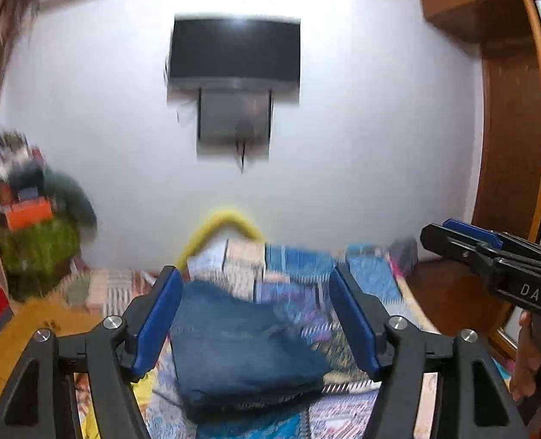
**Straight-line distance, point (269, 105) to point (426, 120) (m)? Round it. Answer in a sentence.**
As the crow flies, point (269, 105) to point (426, 120) is 1.2 meters.

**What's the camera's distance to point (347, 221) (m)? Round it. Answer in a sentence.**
The picture puts point (347, 221) at a depth of 1.7 meters.

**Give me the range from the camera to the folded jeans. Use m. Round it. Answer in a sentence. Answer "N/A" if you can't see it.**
From where the picture was taken, the folded jeans are about 0.4 meters away.

